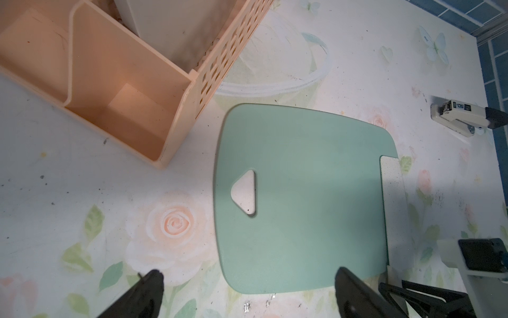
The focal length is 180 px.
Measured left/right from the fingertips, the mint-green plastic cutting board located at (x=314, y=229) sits 95 millimetres right.
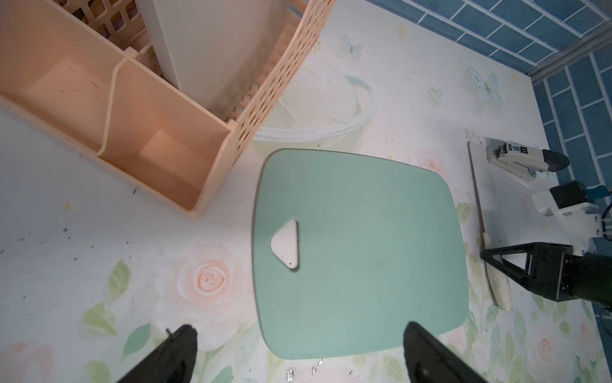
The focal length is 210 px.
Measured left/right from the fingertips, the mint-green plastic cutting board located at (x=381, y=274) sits 110 millimetres right.
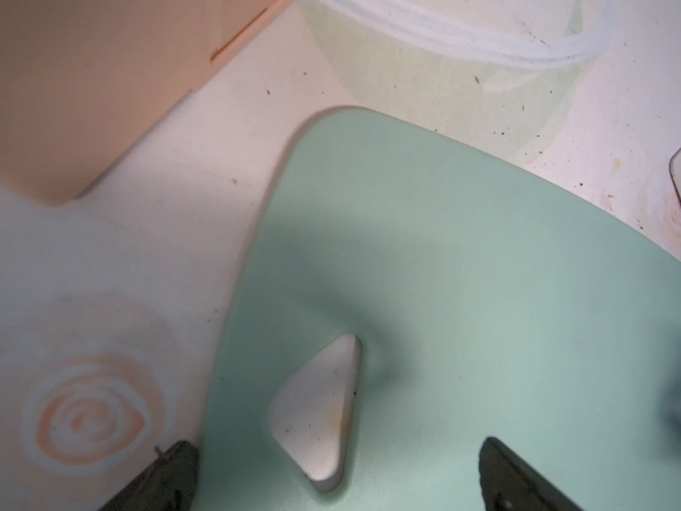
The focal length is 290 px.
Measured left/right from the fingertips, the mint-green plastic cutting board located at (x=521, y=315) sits 89 millimetres right.
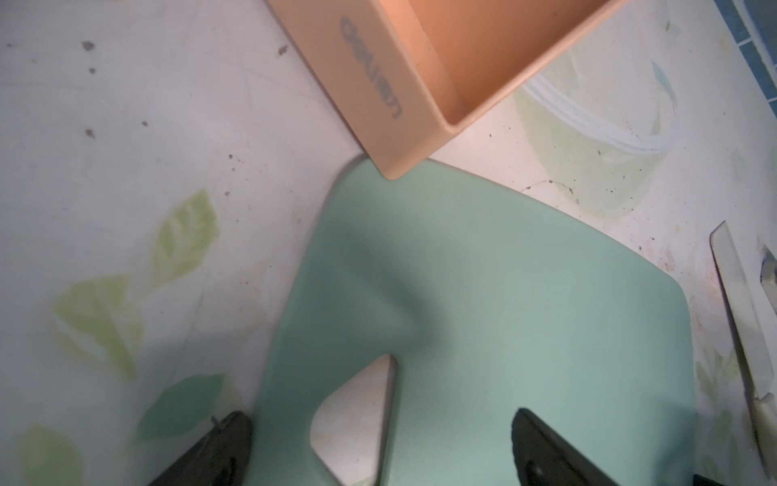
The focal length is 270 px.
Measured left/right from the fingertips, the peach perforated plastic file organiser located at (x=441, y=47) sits 27 millimetres right.
